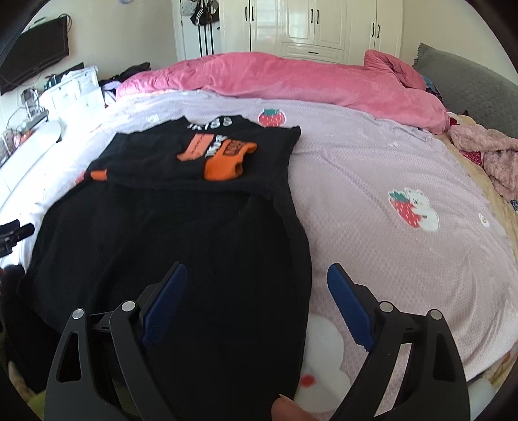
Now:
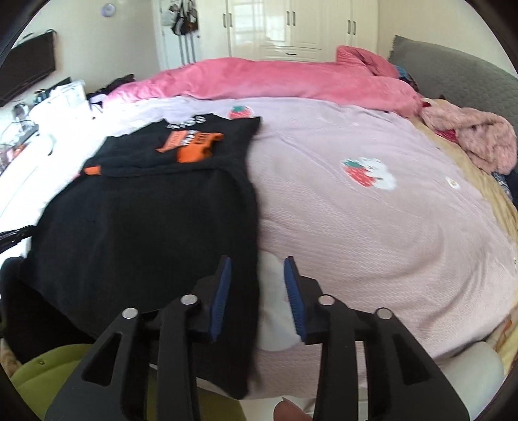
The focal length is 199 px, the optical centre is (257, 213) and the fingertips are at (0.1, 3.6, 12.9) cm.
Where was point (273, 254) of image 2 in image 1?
[329, 321]
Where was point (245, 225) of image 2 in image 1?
[295, 281]
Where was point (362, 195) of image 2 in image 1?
[411, 239]
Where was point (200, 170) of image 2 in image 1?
[231, 192]
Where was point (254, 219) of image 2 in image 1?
[307, 274]
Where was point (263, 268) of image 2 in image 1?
[317, 338]
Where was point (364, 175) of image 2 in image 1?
[411, 211]
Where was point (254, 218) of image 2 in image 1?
[307, 272]
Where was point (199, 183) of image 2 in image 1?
[232, 212]
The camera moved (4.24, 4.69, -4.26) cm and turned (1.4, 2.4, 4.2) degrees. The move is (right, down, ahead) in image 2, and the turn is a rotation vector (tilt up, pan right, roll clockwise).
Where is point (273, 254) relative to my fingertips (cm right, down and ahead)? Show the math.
In image 1: (329, 321)
Lens distortion: too large to triangulate
Depth ≈ 17.9 cm
Right of the camera = (x − centre x) × depth / focal length = (273 − 257) × 17.9 / 199 = 1.4 cm
Down from the camera = (y − centre y) × depth / focal length = (254 − 213) × 17.9 / 199 = 3.7 cm
Offset = (right, down, depth) − fingertips = (1.4, 3.7, 17.9) − (0.1, 3.6, 12.9) = (1.3, 0.1, 5.0) cm
Would closing now pinch that exact spot? no
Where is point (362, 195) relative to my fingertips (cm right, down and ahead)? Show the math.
In image 1: (411, 239)
Lens distortion: too large to triangulate
Depth ≈ 23.6 cm
Right of the camera ≈ 13.9 cm
Down from the camera ≈ -2.3 cm
Offset = (right, down, depth) − fingertips = (13.9, -2.3, 23.6) − (0.1, 3.6, 12.9) = (13.8, -5.9, 10.7) cm
Would closing now pinch that exact spot? no
